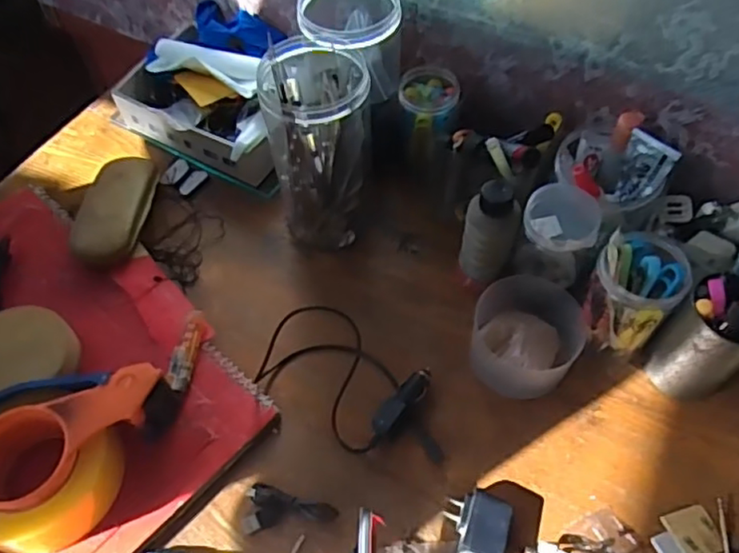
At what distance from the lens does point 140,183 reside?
681mm

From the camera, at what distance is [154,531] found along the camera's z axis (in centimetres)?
49.9

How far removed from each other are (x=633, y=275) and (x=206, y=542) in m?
0.414

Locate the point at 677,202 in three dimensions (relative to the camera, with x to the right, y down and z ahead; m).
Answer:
(0.302, -0.073, 0.612)

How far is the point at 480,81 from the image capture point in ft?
2.143

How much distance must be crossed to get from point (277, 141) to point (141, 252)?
0.201 meters

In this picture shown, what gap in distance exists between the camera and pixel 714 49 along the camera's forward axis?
52.2 centimetres

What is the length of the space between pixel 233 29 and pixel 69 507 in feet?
1.750

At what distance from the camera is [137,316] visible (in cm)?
60.8

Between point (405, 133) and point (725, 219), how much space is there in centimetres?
31.8

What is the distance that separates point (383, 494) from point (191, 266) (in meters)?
0.311

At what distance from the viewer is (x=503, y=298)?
57.3 cm

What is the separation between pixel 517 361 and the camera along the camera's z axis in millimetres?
554

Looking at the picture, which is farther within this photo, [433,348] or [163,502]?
[433,348]

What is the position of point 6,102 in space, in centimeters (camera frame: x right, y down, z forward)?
(-84.3, -40.5, 145.1)

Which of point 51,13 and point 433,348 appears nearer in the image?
point 433,348

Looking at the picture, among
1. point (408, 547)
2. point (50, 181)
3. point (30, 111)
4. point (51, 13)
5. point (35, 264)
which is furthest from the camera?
point (30, 111)

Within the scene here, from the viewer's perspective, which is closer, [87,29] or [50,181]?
[50,181]

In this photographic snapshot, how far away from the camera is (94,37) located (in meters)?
0.958

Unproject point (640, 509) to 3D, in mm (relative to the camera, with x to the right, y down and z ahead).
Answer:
(223, 192, 514)

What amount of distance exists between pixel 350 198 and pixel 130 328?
9.84 inches

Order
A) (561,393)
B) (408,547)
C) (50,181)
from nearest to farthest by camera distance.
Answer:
(408,547) → (561,393) → (50,181)

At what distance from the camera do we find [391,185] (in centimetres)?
68.4
